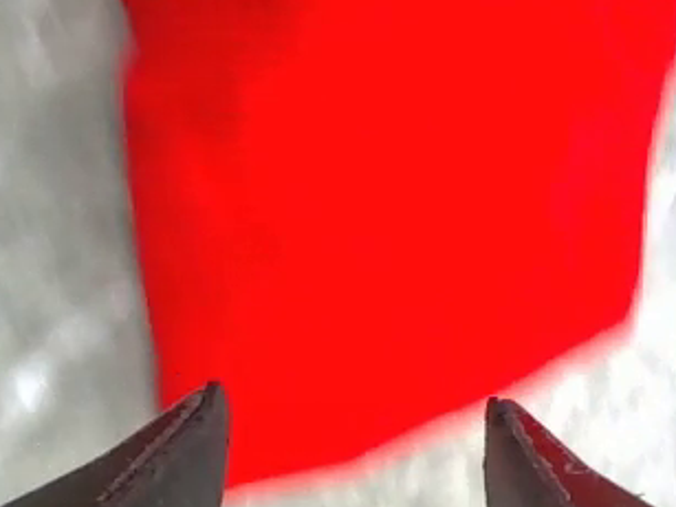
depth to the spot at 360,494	35.9 centimeters
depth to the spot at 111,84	25.1 centimeters
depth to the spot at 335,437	30.8 centimeters
